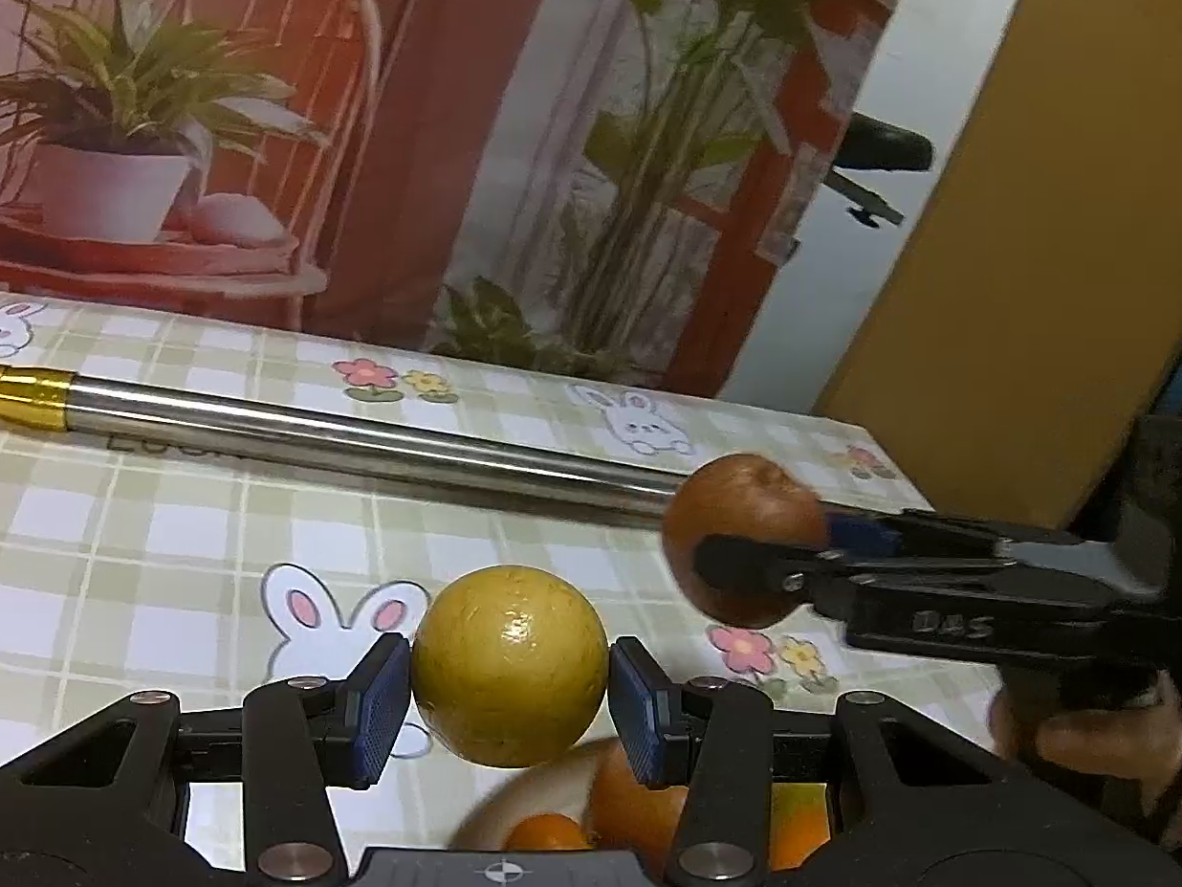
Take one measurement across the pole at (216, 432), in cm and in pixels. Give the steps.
True size: about 2.8 cm
Endpoints: (213, 453), (223, 395)
Apparent size = sqrt((223 - 213)^2 + (453 - 395)^2) = 59 px
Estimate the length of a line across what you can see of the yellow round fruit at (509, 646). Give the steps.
True size: about 3.9 cm
Endpoints: (509, 565), (509, 767)
Apparent size = 767 - 565 = 202 px
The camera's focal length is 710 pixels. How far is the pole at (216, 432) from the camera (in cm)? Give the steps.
Distance from the camera = focal length * true size / apparent size = 710 * 2.8 / 59 = 33.7 cm
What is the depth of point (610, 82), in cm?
55.9
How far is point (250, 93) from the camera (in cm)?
47.9
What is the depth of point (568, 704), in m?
0.125
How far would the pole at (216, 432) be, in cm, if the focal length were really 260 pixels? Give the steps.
Distance from the camera = focal length * true size / apparent size = 260 * 2.8 / 59 = 12.3 cm
